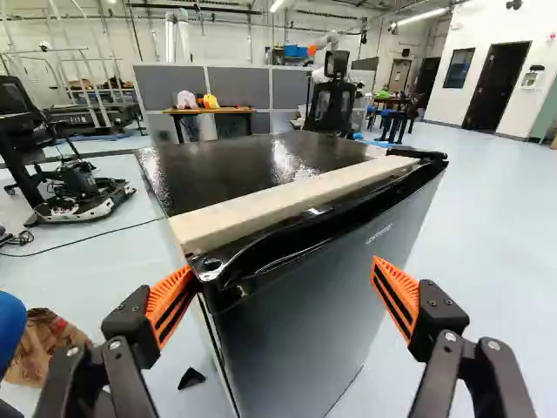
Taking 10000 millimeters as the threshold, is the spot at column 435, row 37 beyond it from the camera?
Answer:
no
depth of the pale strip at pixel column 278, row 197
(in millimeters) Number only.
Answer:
232
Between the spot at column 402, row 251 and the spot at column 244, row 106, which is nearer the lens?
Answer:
spot at column 402, row 251
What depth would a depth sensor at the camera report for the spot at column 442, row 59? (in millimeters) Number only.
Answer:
5809
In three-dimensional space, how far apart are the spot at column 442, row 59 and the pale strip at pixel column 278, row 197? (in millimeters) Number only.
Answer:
8455
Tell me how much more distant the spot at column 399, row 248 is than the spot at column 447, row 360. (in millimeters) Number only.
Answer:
295
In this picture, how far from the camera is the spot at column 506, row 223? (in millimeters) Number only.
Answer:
1662
